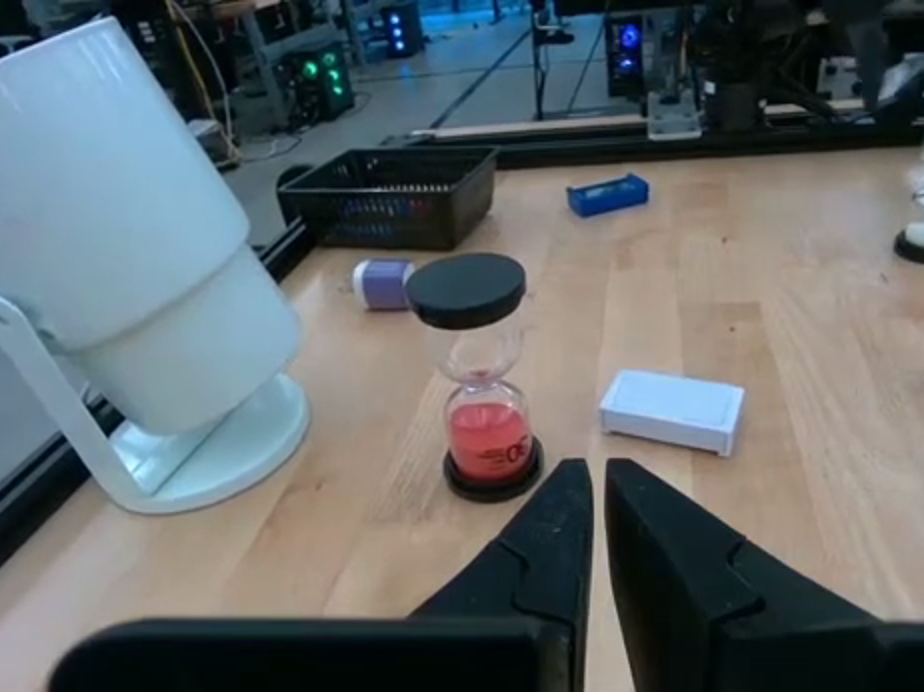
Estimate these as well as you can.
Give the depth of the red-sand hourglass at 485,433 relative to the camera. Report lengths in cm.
roughly 27.3 cm

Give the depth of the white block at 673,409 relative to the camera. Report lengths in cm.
roughly 29.4 cm

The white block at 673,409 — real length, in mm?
roughly 63 mm

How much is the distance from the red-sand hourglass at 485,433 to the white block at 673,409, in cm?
roughly 8.7 cm

